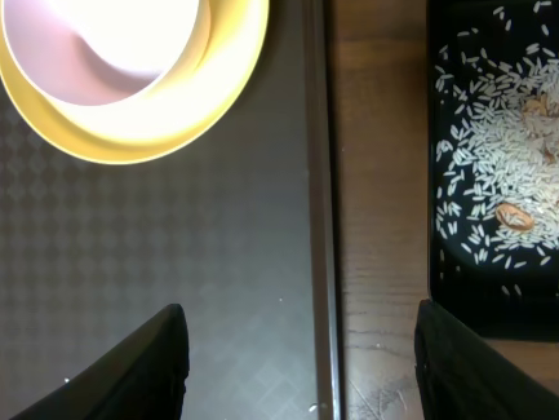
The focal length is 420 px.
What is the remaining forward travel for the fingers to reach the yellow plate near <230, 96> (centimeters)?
about 18.0 cm
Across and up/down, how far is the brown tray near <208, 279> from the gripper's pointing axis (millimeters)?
54 mm to the left; 92 mm down
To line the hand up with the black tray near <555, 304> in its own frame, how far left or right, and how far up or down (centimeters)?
14.1 cm to the right; 8.1 cm down
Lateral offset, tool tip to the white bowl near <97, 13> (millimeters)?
131 mm to the left
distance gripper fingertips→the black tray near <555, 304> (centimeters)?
about 19.5 cm
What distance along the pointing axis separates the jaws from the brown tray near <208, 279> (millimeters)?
about 142 mm
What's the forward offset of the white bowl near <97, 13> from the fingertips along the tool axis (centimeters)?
about 22.4 cm
